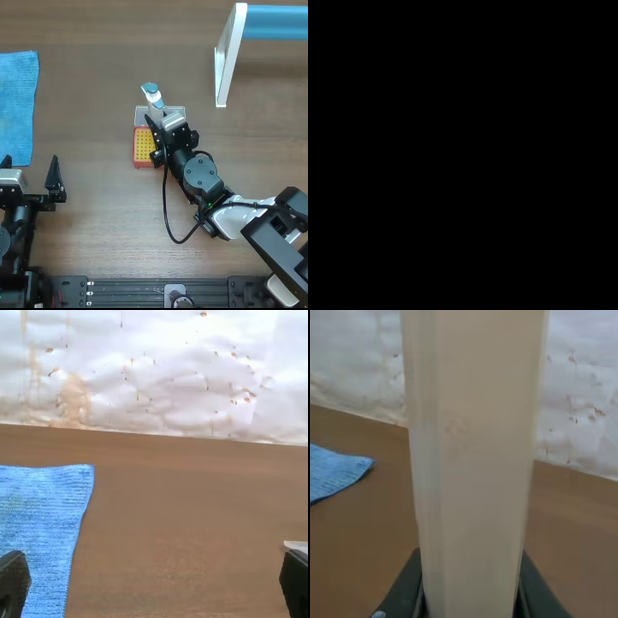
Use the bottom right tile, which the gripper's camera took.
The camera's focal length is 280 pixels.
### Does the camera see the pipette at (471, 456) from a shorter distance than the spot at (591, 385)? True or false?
true

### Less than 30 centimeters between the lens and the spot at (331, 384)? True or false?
false

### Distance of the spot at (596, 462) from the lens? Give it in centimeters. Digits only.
46.8

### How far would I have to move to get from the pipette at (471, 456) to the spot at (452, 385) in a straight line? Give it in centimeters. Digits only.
1.4

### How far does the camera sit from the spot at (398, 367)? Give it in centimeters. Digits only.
60.7

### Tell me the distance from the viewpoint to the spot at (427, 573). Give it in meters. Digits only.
0.070

